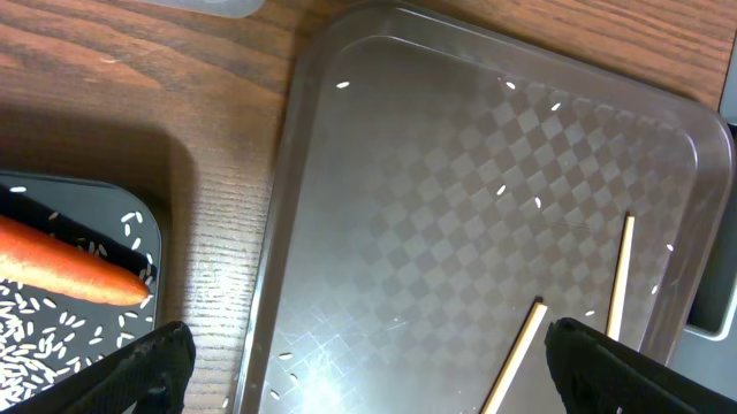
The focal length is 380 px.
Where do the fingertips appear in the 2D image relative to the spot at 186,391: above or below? Above.
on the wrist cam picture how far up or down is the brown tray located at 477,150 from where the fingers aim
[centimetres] Up 0.5 centimeters.
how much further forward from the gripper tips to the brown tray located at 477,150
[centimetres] ~14.5 centimeters.
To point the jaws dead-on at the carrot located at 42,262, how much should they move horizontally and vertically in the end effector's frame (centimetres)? Left 14.8 centimeters / down 2.4 centimeters.
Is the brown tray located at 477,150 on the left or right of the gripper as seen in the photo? Right.
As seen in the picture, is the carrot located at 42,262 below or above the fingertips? Above.
